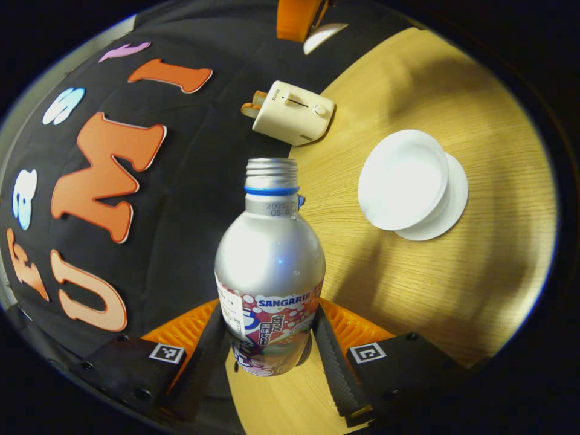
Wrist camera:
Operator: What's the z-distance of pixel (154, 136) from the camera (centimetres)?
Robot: approximately 39.5 cm
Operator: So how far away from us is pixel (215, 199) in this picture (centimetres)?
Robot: approximately 49.8 cm
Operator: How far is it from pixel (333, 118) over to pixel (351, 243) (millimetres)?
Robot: approximately 325 mm
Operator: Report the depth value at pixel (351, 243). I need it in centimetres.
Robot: approximately 23.2 cm
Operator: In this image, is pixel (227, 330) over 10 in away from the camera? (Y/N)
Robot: N
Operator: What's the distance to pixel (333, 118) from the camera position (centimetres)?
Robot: approximately 37.9 cm
